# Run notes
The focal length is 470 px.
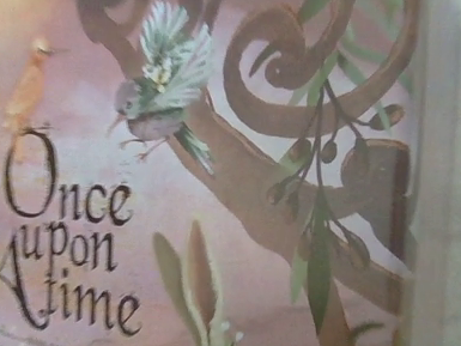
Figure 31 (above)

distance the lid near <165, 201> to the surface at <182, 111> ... 2.2 cm
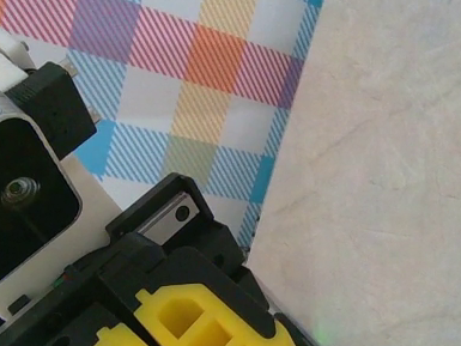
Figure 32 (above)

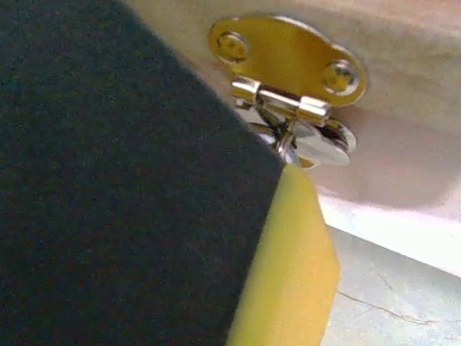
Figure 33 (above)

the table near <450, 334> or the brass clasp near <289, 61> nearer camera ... the brass clasp
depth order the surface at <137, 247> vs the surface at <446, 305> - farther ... the surface at <446, 305>
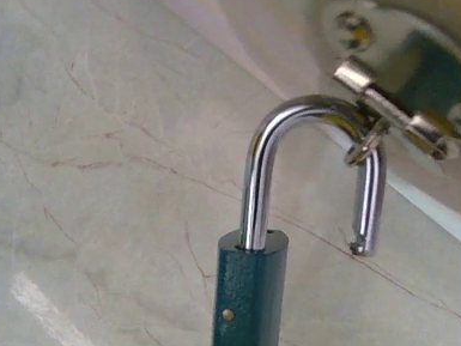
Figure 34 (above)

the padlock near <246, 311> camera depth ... 7.0 cm
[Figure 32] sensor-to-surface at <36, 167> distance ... 11.0 cm
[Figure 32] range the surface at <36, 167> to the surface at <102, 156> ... 64.7 cm
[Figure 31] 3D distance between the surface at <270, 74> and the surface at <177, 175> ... 3.2 cm
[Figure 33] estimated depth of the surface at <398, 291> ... 15.6 cm
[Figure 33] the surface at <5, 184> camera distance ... 3.6 cm
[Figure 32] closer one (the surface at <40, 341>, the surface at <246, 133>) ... the surface at <40, 341>
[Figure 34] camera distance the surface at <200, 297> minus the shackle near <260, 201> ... 5.6 cm
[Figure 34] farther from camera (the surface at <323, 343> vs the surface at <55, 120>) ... the surface at <55, 120>
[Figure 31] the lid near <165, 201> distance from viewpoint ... 11.3 cm
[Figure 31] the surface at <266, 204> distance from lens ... 9.9 cm
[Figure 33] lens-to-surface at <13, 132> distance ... 3.6 cm
